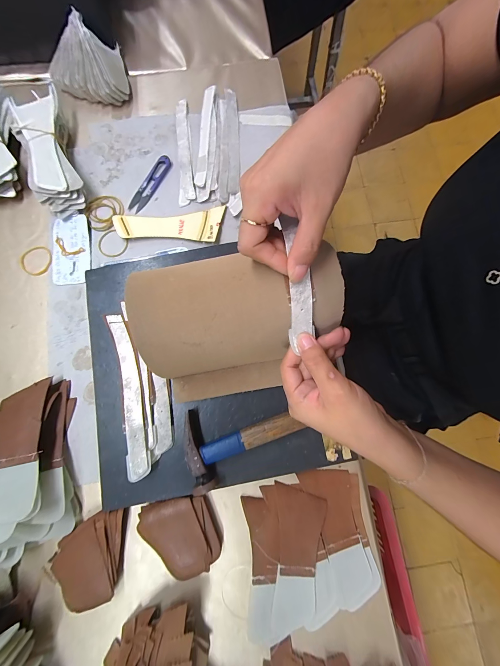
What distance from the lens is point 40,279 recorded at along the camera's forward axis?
1.202 ft

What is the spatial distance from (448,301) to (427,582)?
1223 mm

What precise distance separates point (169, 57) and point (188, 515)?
0.715 m

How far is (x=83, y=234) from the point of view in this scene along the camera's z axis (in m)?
0.378

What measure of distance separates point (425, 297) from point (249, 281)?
216mm

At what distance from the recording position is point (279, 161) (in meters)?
0.169

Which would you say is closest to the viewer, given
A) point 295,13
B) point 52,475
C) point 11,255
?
point 52,475

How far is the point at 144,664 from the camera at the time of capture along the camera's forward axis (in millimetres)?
252

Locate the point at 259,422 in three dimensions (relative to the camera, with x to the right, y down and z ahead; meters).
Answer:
(0.011, 0.106, 0.308)

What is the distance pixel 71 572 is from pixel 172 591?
115 millimetres

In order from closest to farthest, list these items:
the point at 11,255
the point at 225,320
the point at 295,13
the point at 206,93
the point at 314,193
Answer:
the point at 314,193, the point at 225,320, the point at 11,255, the point at 206,93, the point at 295,13

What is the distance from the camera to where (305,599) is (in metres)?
0.296

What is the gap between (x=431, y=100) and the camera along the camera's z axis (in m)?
0.255

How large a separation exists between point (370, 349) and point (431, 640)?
1258mm

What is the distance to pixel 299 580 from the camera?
0.299 meters

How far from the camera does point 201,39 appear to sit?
0.459 m

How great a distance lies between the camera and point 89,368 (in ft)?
1.137

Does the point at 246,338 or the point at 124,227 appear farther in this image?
the point at 124,227

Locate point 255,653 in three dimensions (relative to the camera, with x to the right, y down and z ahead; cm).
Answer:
(0.6, 36.1, 29.2)

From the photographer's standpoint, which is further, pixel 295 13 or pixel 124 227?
pixel 295 13

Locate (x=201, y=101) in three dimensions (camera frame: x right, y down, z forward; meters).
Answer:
(-0.082, -0.394, 0.441)

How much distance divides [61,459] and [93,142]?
1.525 feet

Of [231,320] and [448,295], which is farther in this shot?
[448,295]
